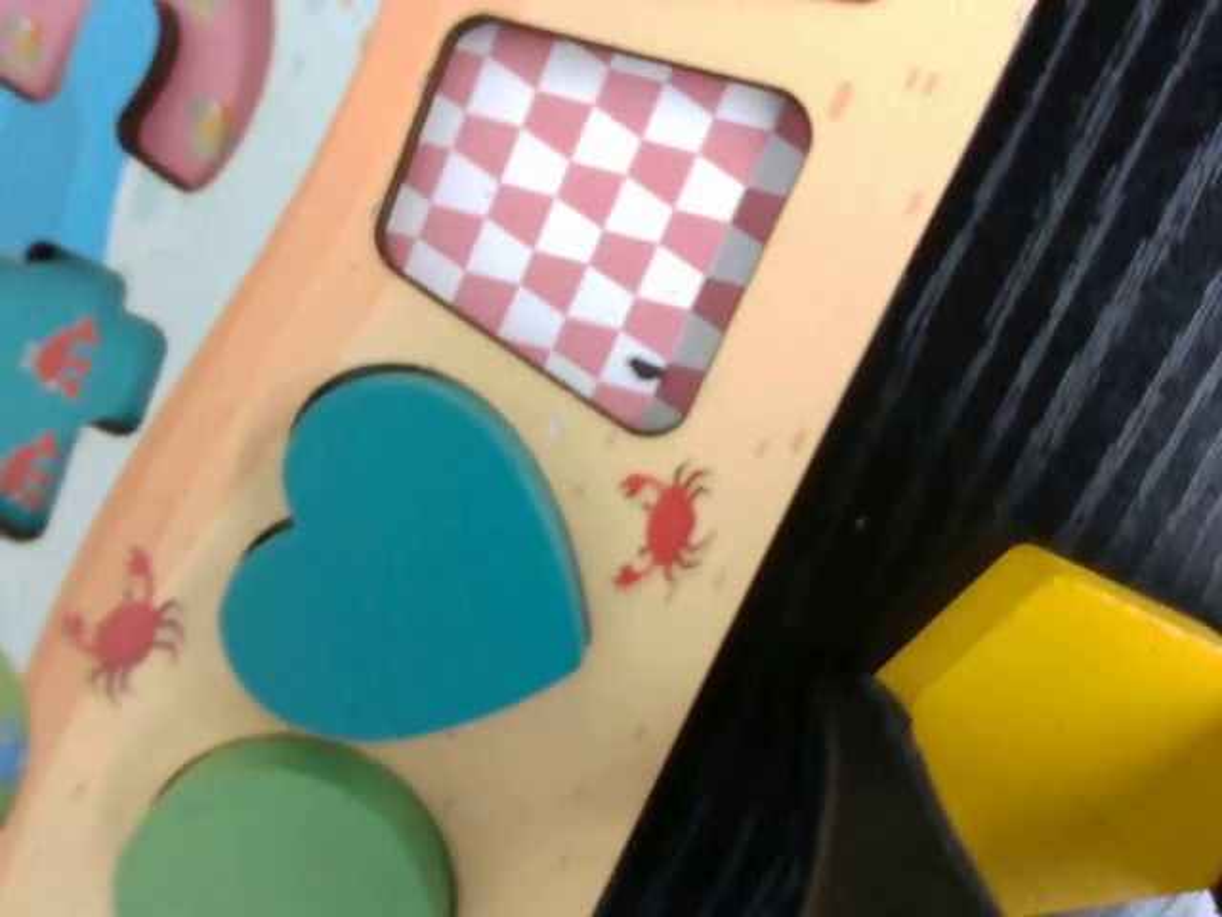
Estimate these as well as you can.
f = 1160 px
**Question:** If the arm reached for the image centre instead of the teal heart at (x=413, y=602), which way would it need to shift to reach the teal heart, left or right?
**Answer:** left

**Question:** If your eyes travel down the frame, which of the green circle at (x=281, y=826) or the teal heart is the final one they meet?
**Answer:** the green circle

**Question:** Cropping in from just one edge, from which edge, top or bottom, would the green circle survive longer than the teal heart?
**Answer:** top

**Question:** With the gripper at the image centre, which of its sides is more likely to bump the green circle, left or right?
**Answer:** left

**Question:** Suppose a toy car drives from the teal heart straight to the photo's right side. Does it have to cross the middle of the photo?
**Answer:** yes

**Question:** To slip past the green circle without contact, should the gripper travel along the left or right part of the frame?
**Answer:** right

